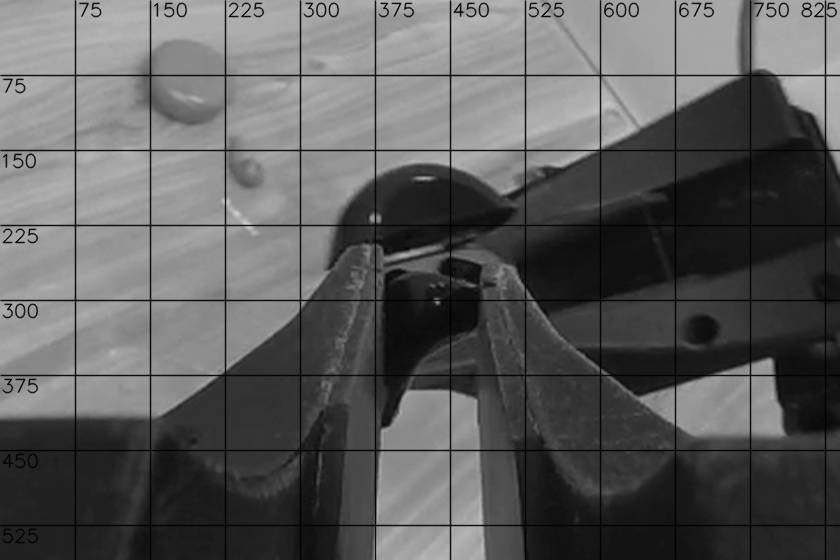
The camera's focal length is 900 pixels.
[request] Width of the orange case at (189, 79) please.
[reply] Approximately 48 mm.
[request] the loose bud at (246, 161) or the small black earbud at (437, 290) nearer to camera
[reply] The small black earbud.
